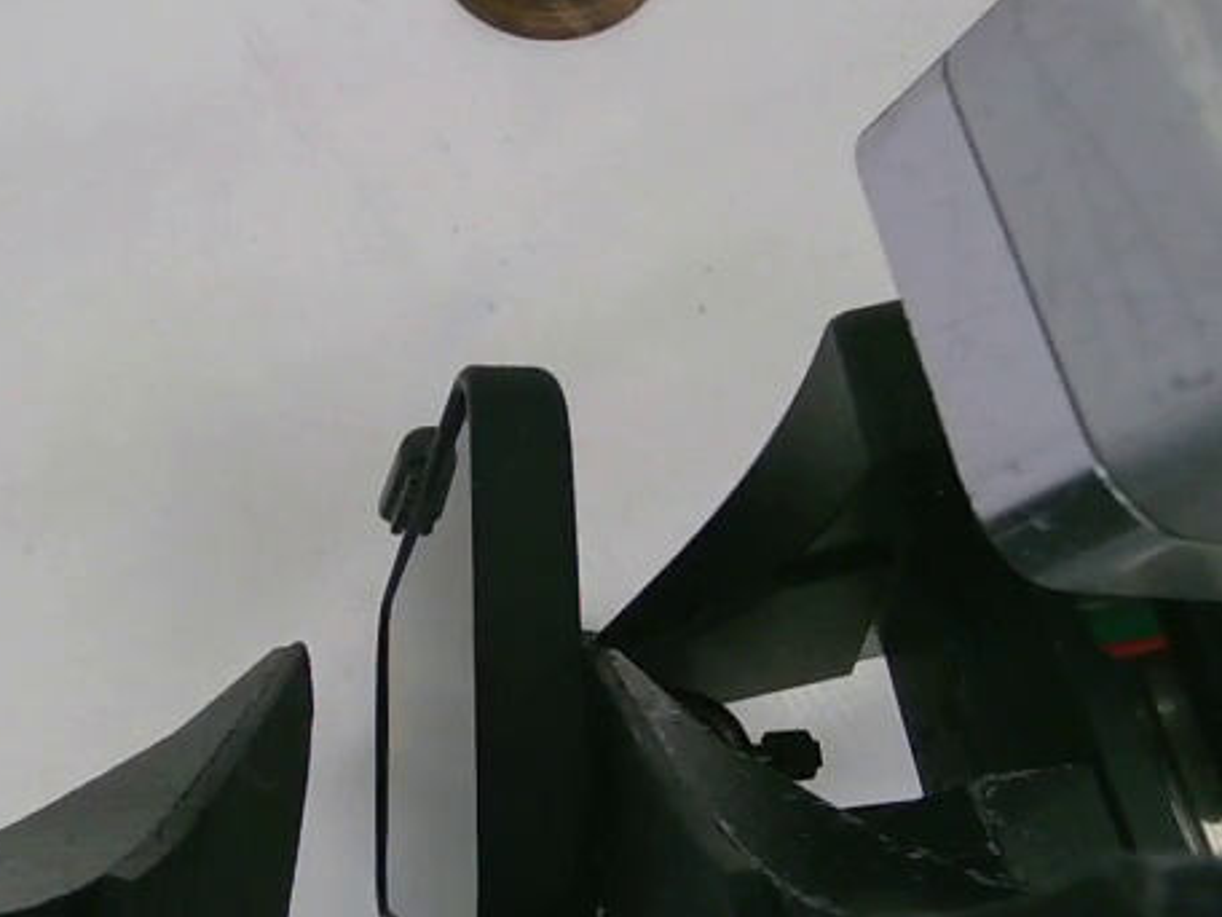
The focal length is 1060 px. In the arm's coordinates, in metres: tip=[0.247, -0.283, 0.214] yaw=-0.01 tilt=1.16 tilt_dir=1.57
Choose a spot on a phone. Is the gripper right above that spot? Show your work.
Phone: pixel (505, 644)
Going straight down, the gripper lands at: (458, 773)
Gap right in the picture ≈ 0.008 m
Gap up in the picture ≈ 0.000 m
Picture right, in the arm's axes = (cos(yaw), sin(yaw)) = (cos(-0.01), sin(-0.01)) = (1.000, -0.010)
Picture up, in the arm's axes = (-sin(yaw), cos(yaw)) = (0.010, 1.000)
Move = gap right · picture right + gap up · picture up = 0.008 · (1.000, -0.010) + 0.000 · (0.010, 1.000) = (0.008, 0.000) m
Goal = tip + move = (0.247, -0.283) + (0.008, 0.000) = (0.255, -0.283) m
Length of the move = √(0.008² + 0.000²) = 0.008 m
Lined up (within 0.02 m)? 0.008 < 0.02, so yes
